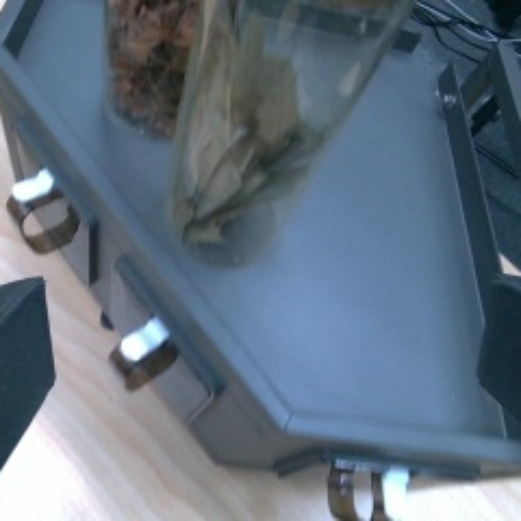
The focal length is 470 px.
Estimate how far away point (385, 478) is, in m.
0.223
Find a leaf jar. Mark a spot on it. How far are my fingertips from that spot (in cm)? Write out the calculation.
Where the fingertips would meet: pixel (258, 287), depth ≈ 11.2 cm
Leaf jar: pixel (287, 55), depth ≈ 14.7 cm
Ahead = object depth − fingertip depth = 14.7 − 11.2 = 3.5 cm
Right of the fingertips ≈ 1.2 cm
Down from the fingertips ≈ -7.0 cm
Straight-line distance = √(ahead² + right² + down²) = √(3.5² + 1.2² + (-7.0)²) = 7.9 cm
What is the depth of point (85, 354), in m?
0.336
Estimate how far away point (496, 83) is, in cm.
29.8
